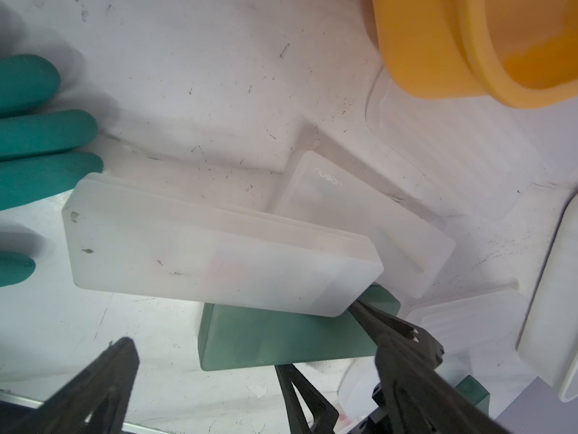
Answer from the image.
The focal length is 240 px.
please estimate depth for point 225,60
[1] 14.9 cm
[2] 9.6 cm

[1]

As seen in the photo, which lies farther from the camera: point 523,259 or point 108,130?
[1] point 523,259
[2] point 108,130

[1]

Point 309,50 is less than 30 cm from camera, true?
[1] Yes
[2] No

[1]

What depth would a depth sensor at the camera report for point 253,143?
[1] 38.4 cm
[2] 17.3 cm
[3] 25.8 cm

[2]

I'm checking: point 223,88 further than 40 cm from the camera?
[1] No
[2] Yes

[1]

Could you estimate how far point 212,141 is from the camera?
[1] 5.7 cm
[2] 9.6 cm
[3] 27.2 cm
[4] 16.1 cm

[4]

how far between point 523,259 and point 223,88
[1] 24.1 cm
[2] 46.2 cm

[2]

